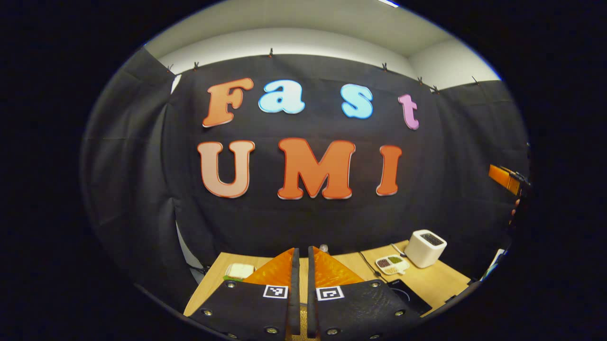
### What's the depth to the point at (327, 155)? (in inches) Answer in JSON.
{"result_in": 24.4}

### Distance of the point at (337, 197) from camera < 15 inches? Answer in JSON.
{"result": false}

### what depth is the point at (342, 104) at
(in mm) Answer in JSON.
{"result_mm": 573}

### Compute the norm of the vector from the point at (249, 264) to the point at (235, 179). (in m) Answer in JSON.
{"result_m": 0.454}

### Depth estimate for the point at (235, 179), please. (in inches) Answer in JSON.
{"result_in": 24.2}

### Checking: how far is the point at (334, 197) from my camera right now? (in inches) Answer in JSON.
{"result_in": 26.8}

